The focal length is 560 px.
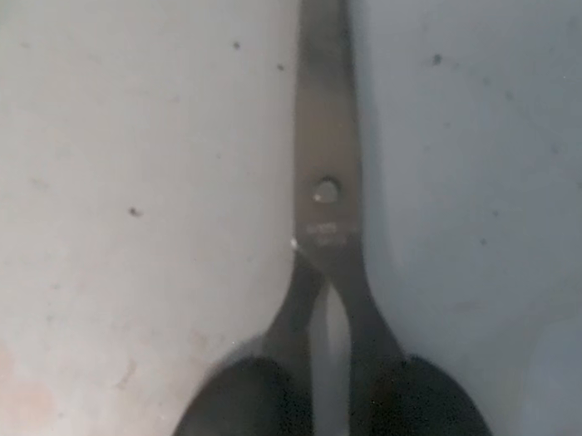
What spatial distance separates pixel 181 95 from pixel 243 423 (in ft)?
0.160

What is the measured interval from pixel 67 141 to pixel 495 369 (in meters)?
0.078

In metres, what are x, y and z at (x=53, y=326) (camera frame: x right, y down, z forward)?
(-0.039, 0.016, 0.097)

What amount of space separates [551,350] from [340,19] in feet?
0.202

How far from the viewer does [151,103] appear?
86mm

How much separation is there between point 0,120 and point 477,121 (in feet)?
0.244

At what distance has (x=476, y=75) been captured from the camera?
0.083m

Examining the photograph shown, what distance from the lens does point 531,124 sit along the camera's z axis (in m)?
0.084

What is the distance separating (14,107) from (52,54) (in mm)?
10

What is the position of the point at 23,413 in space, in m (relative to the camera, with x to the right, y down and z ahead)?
(-0.046, 0.031, 0.102)

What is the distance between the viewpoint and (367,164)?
8.7cm

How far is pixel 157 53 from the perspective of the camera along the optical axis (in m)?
0.084

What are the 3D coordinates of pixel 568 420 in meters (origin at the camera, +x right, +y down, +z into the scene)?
(0.048, 0.032, 0.097)

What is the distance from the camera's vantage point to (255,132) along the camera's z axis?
0.087 meters

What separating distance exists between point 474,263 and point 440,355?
1.6 centimetres

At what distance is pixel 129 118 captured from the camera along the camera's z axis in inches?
3.43

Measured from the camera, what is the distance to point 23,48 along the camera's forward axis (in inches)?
3.34

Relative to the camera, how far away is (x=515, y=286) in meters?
0.091
